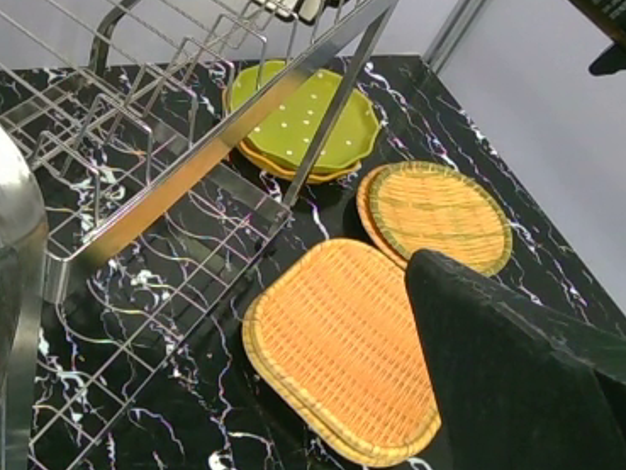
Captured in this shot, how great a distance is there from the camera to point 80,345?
58.5 cm

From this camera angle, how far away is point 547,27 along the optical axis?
3.043ft

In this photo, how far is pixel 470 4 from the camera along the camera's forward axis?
3.324 ft

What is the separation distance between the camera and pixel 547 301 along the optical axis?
848 millimetres

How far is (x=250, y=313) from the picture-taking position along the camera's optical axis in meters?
0.637

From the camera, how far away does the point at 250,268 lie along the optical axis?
2.322ft

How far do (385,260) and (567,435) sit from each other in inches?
25.44

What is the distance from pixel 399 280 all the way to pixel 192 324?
0.746ft

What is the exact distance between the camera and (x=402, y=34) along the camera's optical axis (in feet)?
3.402

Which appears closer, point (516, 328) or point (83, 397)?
point (516, 328)

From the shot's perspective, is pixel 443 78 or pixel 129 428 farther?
pixel 443 78

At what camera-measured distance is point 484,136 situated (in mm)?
1046

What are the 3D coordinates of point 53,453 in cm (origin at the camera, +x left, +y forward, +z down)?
(20.9, 52.4, 17.7)

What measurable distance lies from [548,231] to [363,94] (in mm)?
309

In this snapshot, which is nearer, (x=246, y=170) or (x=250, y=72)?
(x=246, y=170)

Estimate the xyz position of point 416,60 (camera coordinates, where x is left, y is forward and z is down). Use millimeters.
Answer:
(-166, 1082, -284)

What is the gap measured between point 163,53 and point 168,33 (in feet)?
0.117

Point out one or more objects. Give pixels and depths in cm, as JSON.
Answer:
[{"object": "green dotted plate", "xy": [302, 116], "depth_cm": 84.6}, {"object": "smaller wicker plate", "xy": [433, 216], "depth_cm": 83.2}]
